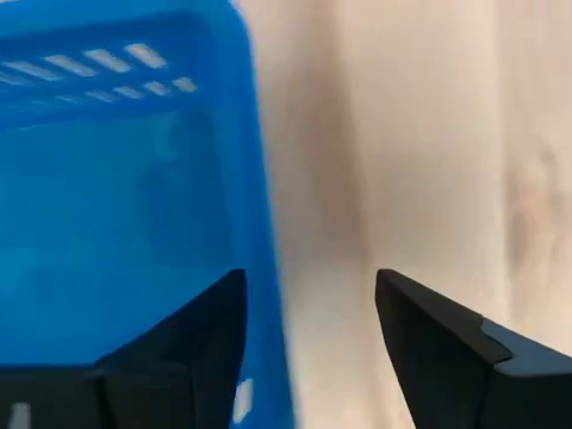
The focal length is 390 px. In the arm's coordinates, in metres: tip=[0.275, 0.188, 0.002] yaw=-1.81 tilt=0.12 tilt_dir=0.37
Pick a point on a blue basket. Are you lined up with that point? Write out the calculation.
Blue basket: at (86, 192)
Where the gripper would land: (318, 265)
Gap right in the picture: about -0.072 m
Gap up in the picture: about 0.022 m
Picture right, in the arm's axes = (cos(yaw), sin(yaw)) = (cos(-1.81), sin(-1.81)) = (-0.237, -0.972)
Picture up, in the arm's axes = (-sin(yaw), cos(yaw)) = (0.972, -0.237)
Move = gap right * picture right + gap up * picture up = -0.072 * (-0.237, -0.972) + 0.022 * (0.972, -0.237) = (0.038, 0.065) m
New position = tip + move = (0.275, 0.188) + (0.038, 0.065) = (0.313, 0.253) m
Length of the move = sqrt(0.038^2 + 0.065^2) = 0.075 m
Lined up (within 0.02 m)? 0.075 >= 0.02, so no
